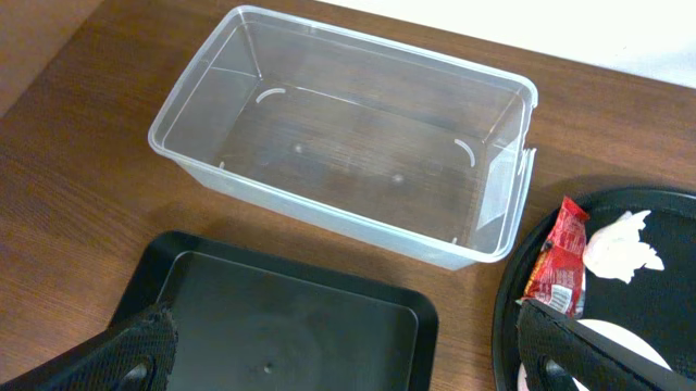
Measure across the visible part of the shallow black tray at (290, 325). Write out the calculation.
Real size ≈ 27.5 cm
Opposite edges: (122, 298), (430, 375)
Size in the image = √((430 − 122)² + (375 − 298)²) = 317 px
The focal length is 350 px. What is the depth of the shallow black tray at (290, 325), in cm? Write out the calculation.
Depth = focal length × real size ÷ size in the image = 350 × 27.5 ÷ 317 = 30.4 cm
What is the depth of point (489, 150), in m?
0.399
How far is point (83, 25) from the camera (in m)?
0.489
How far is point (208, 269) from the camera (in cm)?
35.0
